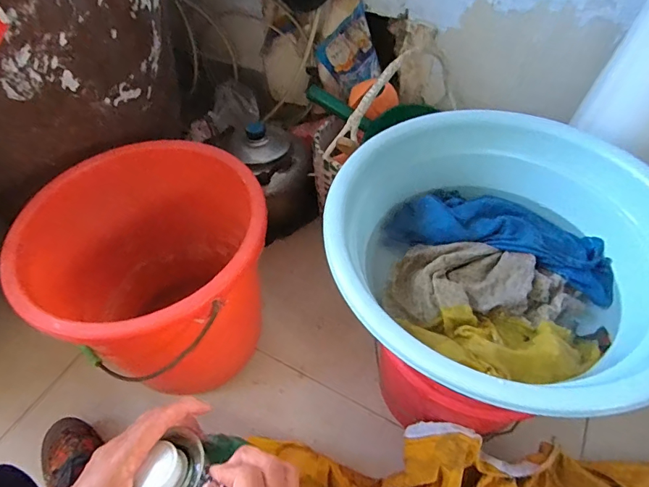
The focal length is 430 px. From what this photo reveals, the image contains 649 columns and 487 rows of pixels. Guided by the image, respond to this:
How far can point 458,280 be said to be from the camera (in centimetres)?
50.6

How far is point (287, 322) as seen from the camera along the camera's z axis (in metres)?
0.779

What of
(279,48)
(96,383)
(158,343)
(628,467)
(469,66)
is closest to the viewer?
(158,343)

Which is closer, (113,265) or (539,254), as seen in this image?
(539,254)

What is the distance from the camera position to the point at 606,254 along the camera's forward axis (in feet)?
1.753

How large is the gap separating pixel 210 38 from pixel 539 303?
93.7 cm

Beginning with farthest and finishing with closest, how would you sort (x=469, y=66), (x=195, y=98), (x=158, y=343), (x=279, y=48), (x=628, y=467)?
1. (x=195, y=98)
2. (x=279, y=48)
3. (x=469, y=66)
4. (x=628, y=467)
5. (x=158, y=343)

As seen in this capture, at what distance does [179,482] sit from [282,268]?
0.542 m

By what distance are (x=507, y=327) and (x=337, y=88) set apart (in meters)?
0.672

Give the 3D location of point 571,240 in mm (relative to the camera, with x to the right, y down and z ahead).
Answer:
(307, -4, 550)

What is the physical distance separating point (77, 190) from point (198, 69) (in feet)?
1.942

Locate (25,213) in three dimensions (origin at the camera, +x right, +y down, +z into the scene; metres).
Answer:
(-0.403, -0.040, 0.556)

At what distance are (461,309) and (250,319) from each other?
375 millimetres

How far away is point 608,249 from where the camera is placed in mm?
533

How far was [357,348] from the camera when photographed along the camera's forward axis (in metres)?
0.753

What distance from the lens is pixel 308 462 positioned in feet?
1.971

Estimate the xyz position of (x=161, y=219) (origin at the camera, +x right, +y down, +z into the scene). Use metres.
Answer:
(-0.285, -0.041, 0.731)

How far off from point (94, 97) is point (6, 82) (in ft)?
0.386

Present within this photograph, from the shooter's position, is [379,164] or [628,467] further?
[628,467]

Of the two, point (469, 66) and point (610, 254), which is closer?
point (610, 254)

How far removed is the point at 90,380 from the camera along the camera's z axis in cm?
71.6

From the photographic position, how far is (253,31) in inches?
38.80

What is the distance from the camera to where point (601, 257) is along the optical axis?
1.743 ft
